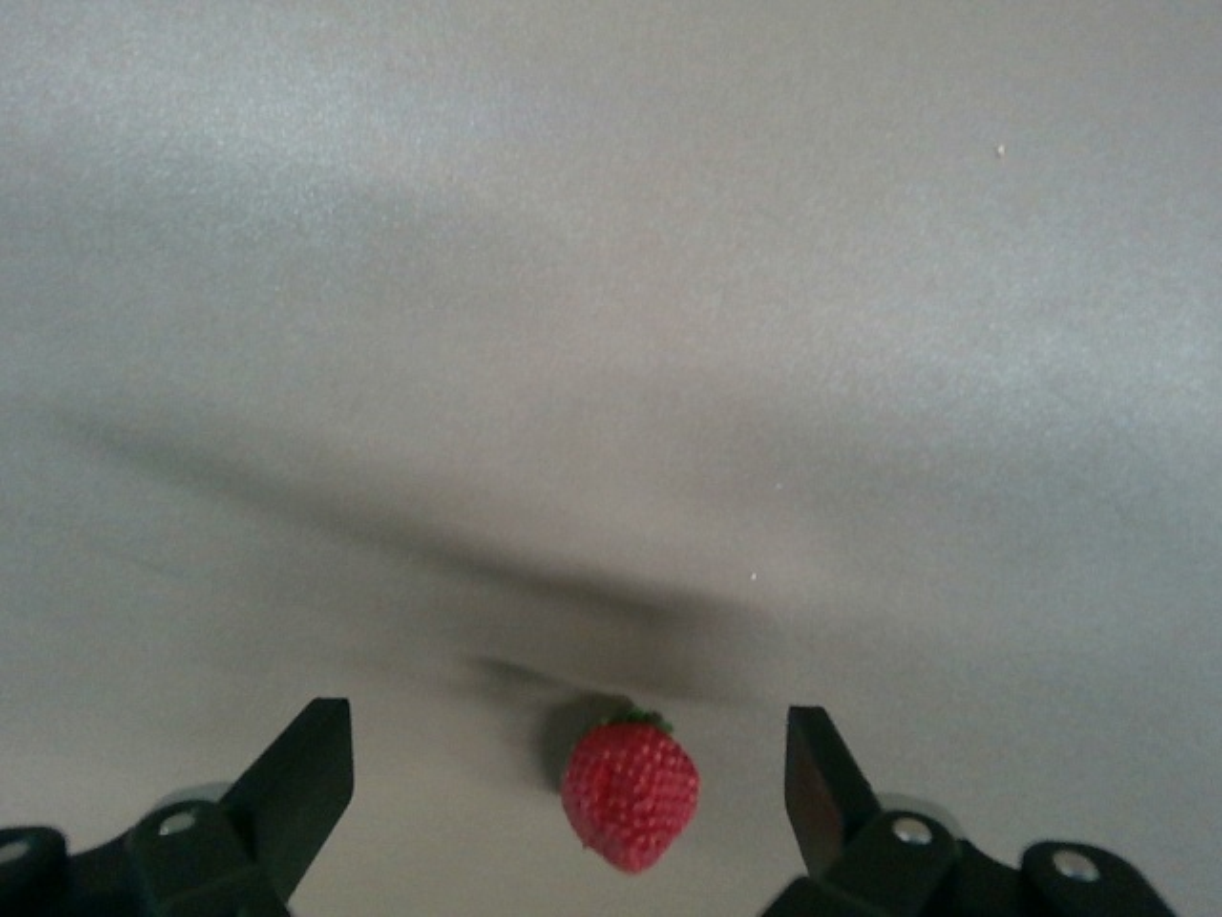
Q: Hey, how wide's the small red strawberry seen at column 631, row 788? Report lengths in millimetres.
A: 31mm
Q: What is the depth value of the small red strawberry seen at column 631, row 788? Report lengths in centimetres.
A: 16.7cm
